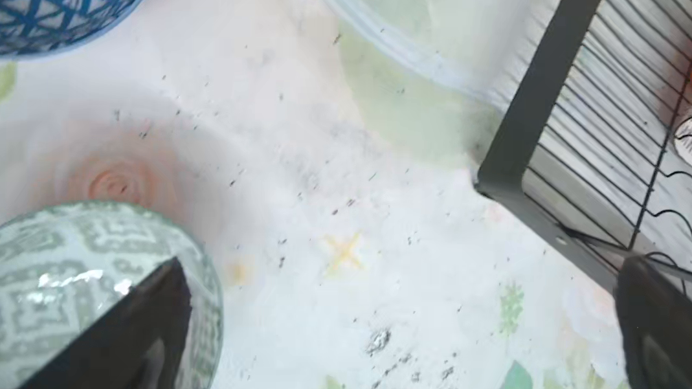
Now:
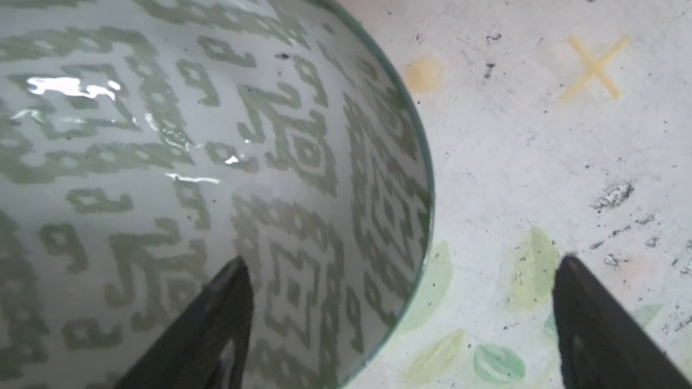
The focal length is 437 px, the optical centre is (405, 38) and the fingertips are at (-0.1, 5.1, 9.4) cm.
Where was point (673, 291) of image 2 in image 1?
out of view
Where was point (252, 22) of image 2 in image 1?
[143, 247]
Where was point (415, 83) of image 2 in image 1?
[237, 276]
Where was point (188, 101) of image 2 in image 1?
[100, 301]
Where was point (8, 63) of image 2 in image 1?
[12, 284]
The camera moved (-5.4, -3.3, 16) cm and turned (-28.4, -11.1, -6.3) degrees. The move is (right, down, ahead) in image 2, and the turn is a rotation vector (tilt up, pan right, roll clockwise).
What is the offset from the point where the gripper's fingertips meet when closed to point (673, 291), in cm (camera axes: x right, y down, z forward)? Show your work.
In image 1: out of view, so can't triangulate
Depth by eye ≈ 21.1 cm
Right of the camera ≈ 13.0 cm
Down from the camera ≈ 11.5 cm
From the fingertips = (right, down, depth) − fingertips = (13.0, 11.5, 21.1) − (-0.1, 5.1, 9.4) = (13.1, 6.4, 11.7) cm
Is that point where the fingertips would close? no
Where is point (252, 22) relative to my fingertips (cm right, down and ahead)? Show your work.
In image 1: (143, 247)
Lens distortion: small, but non-square pixels can throw off triangulation
Depth by eye ≈ 11.0 cm
Right of the camera = (x − centre x) × depth ÷ focal length = (252 − 405) × 11.0 ÷ 437 = -3.9 cm
Down from the camera = (y − centre y) × depth ÷ focal length = (22 − 38) × 11.0 ÷ 437 = -0.4 cm
From the fingertips = (right, down, depth) − fingertips = (-3.9, -0.4, 11.0) − (-0.1, 5.1, 9.4) = (-3.8, -5.5, 1.6) cm
Is that point where the fingertips would close? no
